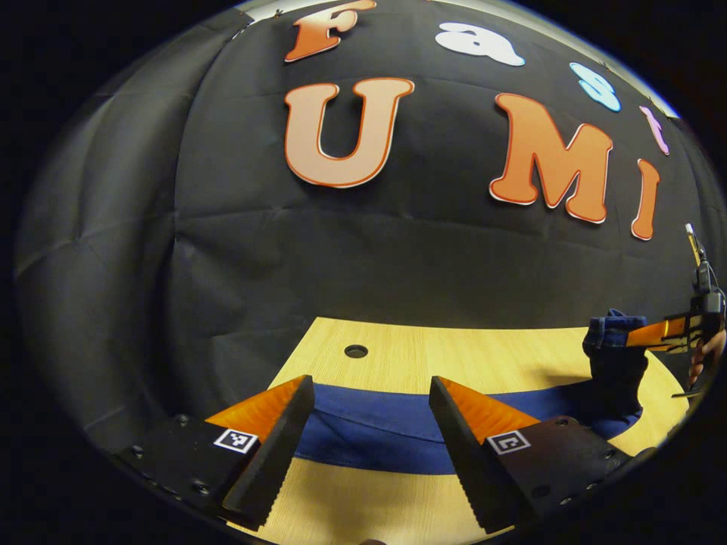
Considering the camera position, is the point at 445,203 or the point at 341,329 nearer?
the point at 445,203

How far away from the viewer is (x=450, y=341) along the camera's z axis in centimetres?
59.4

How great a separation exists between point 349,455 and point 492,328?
0.57 meters

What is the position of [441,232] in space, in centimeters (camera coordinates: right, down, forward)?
(17.8, -10.6, 52.5)

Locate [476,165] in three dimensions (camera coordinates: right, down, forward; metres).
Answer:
(0.240, -0.265, 0.434)

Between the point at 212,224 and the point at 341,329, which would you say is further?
the point at 341,329

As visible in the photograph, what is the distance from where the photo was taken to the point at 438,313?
0.64 m

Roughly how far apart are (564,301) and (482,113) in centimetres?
62.3

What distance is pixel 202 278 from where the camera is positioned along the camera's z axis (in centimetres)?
54.6

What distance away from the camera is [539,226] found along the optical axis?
0.46 m

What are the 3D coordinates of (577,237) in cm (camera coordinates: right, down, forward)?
(54.5, -10.9, 43.5)

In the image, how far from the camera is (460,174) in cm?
45.2

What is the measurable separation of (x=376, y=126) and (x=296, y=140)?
0.19 metres

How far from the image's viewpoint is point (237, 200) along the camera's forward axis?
20.09 inches

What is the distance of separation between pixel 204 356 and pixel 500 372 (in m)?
0.82

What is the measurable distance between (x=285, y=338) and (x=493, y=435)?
69.5cm

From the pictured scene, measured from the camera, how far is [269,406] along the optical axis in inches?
4.05

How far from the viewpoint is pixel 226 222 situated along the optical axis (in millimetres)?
523

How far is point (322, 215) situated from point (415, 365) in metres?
0.45

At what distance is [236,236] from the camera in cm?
54.3

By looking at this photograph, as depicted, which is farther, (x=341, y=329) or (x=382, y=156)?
(x=341, y=329)
